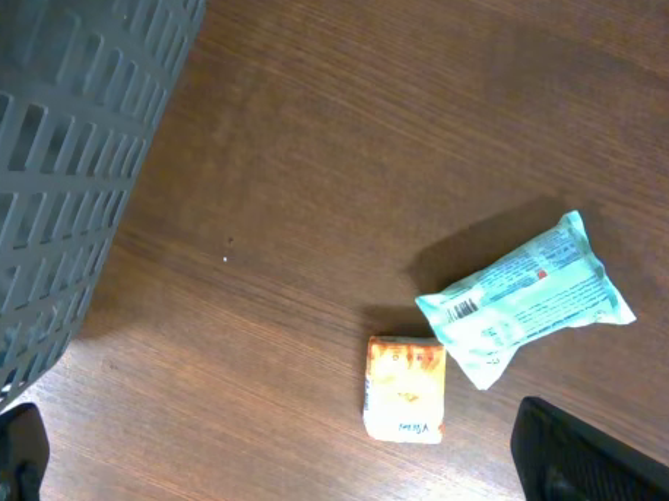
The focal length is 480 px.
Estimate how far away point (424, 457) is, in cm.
37.5
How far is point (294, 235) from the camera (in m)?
0.366
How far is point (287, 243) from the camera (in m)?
0.368
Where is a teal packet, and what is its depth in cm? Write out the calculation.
Location: (547, 289)
Endpoints: (447, 350), (602, 266)
Apparent size = sqrt((602 - 447)^2 + (350 - 266)^2) = 176 px
True size ≈ 11.5 cm
Distance from the camera = focal length * true size / apparent size = 480 * 11.5 / 176 = 31.4 cm
